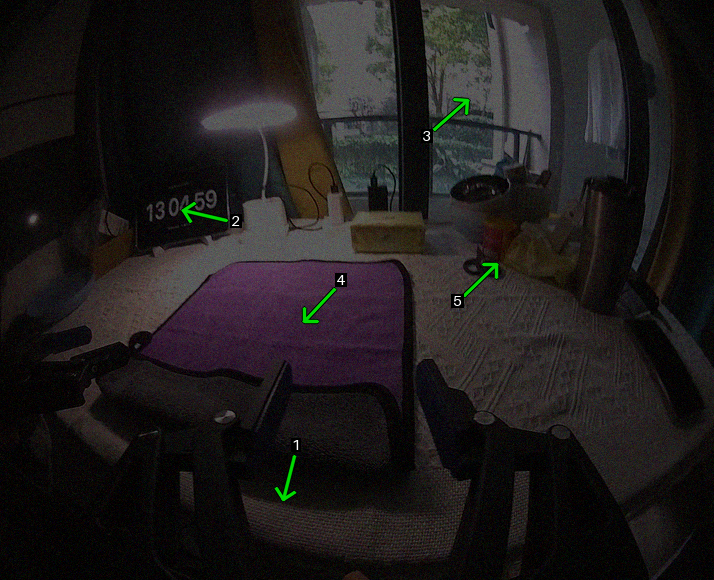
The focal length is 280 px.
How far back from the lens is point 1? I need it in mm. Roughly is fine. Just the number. 129
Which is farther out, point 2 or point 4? point 2
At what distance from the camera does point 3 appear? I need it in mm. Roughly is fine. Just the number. 1913
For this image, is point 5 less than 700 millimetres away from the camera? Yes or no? Yes.
